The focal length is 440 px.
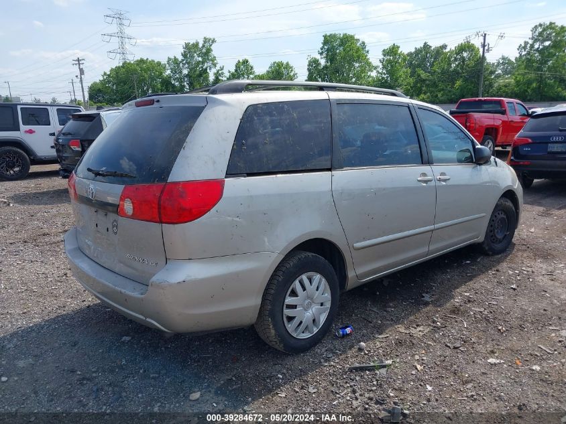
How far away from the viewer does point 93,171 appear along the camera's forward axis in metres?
3.06

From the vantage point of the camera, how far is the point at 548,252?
17.2 ft

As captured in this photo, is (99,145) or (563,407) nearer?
(563,407)

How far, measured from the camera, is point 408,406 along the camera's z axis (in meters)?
2.57

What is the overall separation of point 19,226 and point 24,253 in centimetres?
171

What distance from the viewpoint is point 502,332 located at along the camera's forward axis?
3.41 meters

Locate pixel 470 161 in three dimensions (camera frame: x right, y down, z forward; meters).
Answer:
(1.96, -0.53, 4.55)

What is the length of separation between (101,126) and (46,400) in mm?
7977

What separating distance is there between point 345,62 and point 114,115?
5913 centimetres

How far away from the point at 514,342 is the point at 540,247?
8.83 ft

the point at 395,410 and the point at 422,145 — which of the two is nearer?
the point at 395,410

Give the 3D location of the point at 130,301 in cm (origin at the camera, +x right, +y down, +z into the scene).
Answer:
(-93, 55, 267)

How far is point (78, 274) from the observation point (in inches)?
124

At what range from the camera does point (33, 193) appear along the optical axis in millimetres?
9981

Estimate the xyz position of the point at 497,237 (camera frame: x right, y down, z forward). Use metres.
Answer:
(2.50, 0.30, 5.09)

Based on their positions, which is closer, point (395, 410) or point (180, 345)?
point (395, 410)

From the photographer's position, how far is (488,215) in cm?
478

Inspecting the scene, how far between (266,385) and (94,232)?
1.57 meters

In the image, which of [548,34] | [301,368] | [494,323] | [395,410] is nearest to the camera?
[395,410]

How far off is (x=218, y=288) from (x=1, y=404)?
148 cm

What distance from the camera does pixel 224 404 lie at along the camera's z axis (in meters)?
2.59

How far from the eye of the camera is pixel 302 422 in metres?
2.46

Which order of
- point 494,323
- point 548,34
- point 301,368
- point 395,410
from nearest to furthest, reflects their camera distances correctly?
point 395,410, point 301,368, point 494,323, point 548,34
